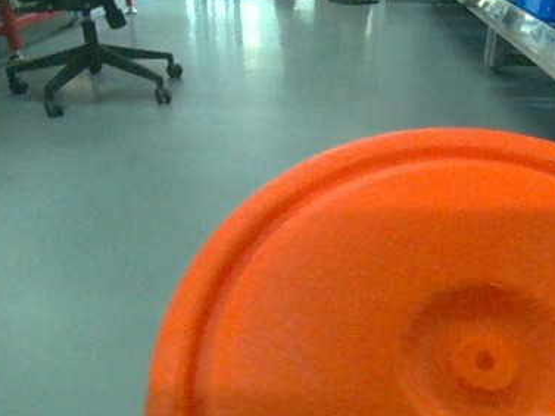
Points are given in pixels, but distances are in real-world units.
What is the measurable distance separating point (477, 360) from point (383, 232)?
21 millimetres

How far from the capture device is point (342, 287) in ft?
0.256

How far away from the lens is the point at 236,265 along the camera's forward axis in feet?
0.263

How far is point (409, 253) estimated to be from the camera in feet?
0.257

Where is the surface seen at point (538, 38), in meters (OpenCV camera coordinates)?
(0.707, -0.463, 1.585)

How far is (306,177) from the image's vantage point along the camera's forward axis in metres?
0.082

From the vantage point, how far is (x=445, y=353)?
74mm

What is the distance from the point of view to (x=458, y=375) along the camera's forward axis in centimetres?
7.3

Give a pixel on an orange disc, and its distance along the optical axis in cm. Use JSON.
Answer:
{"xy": [485, 375], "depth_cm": 7.1}

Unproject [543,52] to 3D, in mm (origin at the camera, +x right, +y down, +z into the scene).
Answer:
(704, -416, 1539)

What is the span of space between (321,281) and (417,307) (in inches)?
0.52

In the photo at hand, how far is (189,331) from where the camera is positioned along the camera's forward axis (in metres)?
0.078

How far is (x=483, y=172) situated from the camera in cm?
7.9
